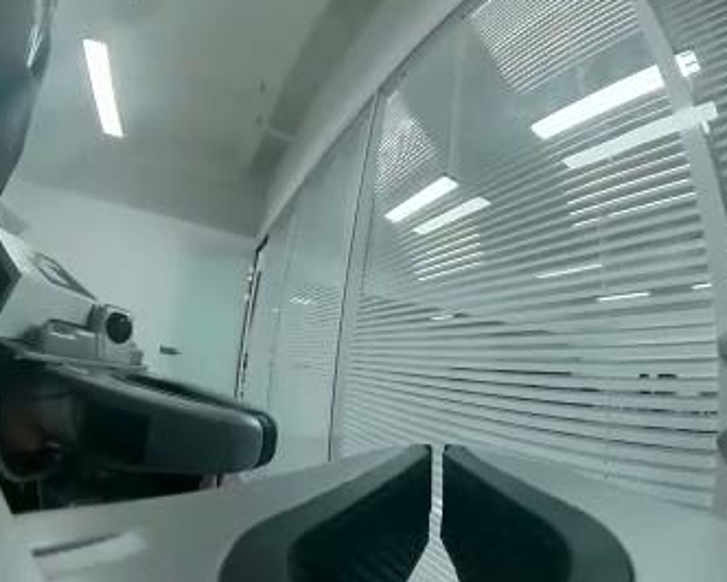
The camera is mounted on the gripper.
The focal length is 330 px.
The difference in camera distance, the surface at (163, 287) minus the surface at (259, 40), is 1.26 m.
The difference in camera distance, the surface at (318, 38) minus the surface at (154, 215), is -1.44 m.
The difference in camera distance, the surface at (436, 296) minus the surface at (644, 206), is 0.40 m.
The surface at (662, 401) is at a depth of 0.28 m.
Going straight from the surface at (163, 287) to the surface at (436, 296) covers 3.81 m.
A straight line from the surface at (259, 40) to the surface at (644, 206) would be 3.10 m long.
